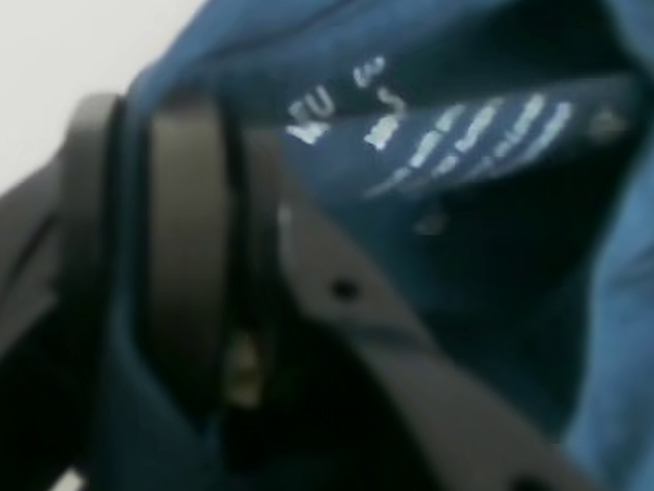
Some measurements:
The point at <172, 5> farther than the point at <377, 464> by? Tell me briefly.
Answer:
Measured from the camera, the point at <172, 5> sits behind the point at <377, 464> by 0.127 m.
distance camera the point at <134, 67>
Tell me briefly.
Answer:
Measured from the camera, the point at <134, 67> is 0.202 m away.
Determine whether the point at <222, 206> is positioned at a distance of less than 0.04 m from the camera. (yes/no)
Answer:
No
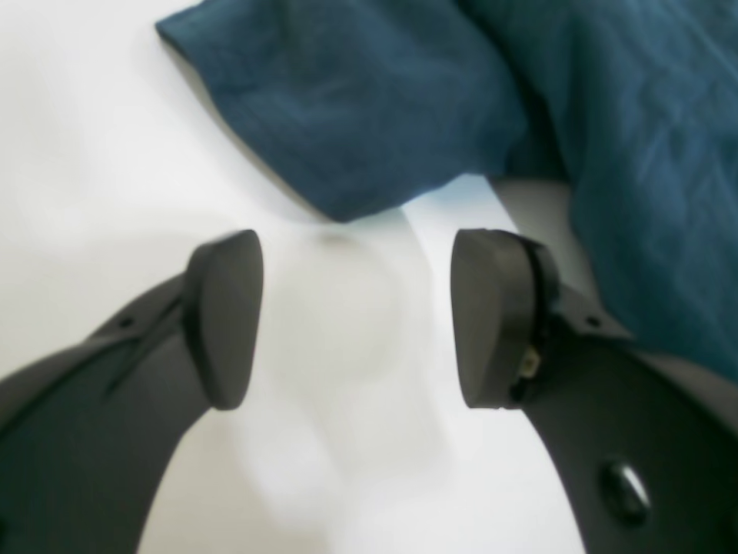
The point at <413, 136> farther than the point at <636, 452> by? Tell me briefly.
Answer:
Measured from the camera, the point at <413, 136> sits behind the point at <636, 452> by 0.059 m.
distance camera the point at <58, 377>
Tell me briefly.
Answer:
Measured from the camera, the point at <58, 377> is 0.059 m away.
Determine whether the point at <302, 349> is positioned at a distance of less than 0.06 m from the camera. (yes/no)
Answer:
No
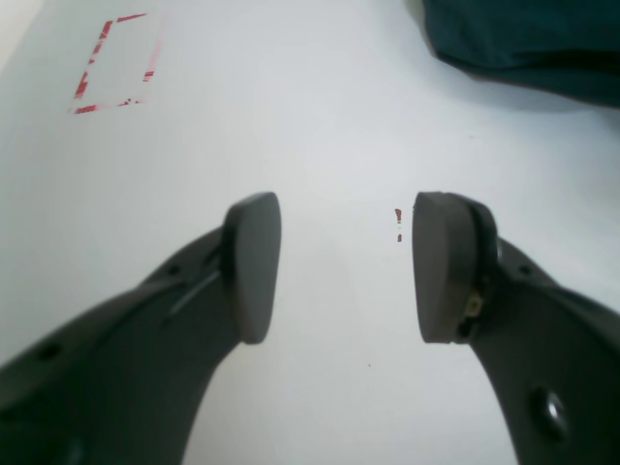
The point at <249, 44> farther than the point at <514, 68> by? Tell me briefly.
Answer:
Measured from the camera, the point at <249, 44> sits behind the point at <514, 68> by 0.115 m.
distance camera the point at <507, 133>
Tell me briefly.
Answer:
Measured from the camera, the point at <507, 133> is 0.218 m away.
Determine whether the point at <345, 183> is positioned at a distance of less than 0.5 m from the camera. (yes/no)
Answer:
Yes
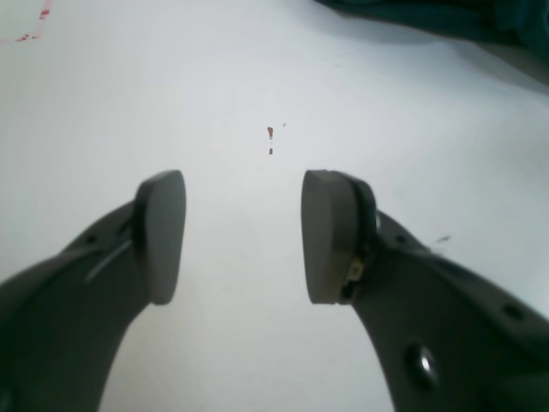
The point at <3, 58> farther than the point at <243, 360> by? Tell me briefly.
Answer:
Measured from the camera, the point at <3, 58> sits behind the point at <243, 360> by 0.126 m.
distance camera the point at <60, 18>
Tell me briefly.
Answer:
Measured from the camera, the point at <60, 18> is 0.303 m away.
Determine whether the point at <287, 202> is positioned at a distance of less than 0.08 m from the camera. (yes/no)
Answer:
No
